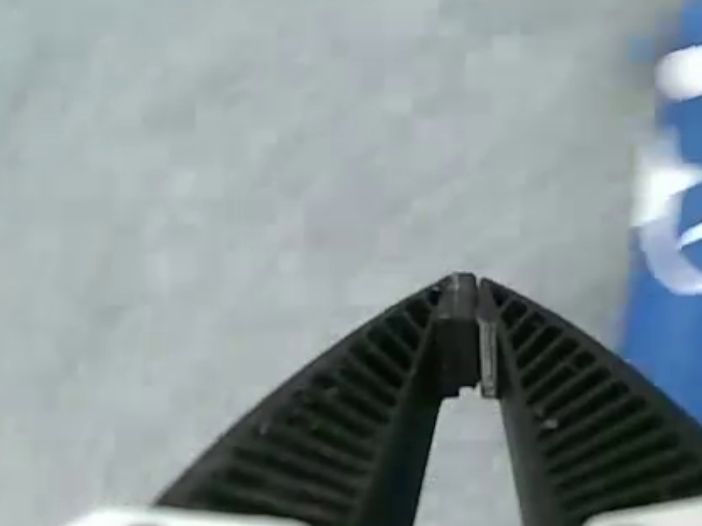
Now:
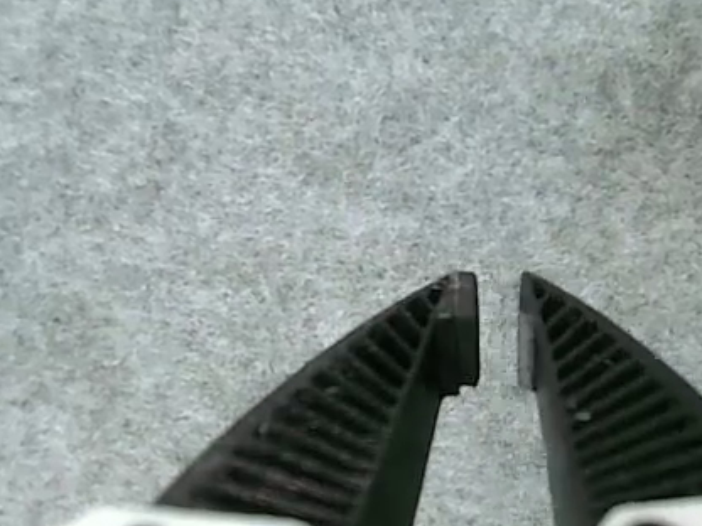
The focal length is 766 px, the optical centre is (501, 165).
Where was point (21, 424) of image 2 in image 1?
out of view
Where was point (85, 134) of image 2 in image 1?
out of view
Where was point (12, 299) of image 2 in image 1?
out of view
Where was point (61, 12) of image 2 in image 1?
out of view
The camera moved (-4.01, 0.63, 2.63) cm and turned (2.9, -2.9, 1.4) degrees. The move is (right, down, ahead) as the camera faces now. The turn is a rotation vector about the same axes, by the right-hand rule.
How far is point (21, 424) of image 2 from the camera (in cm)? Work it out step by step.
Same point in image 1: out of view, so can't triangulate
Depth by eye ≈ 18.9 cm
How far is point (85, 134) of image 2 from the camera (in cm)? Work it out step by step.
Same point in image 1: out of view, so can't triangulate
Depth by eye ≈ 16.5 cm
